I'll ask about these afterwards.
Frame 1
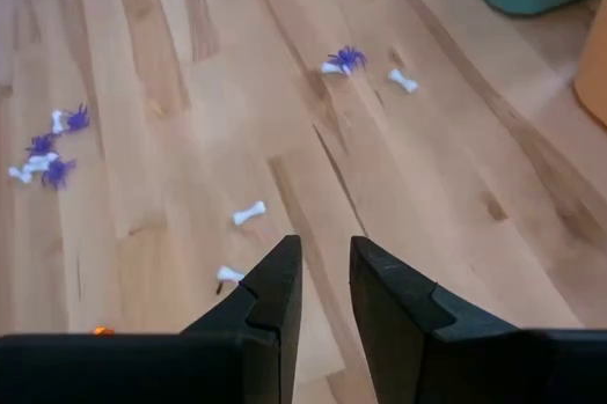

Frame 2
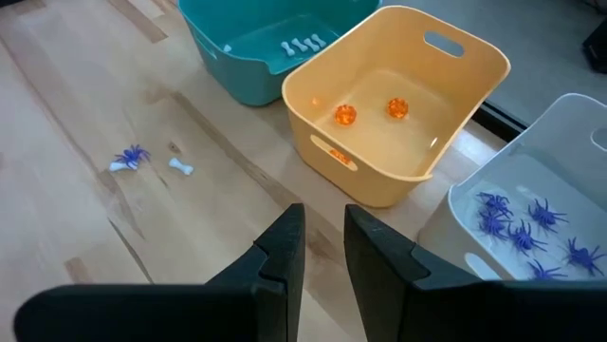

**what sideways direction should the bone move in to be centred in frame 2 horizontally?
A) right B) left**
A

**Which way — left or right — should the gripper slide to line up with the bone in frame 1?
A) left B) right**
B

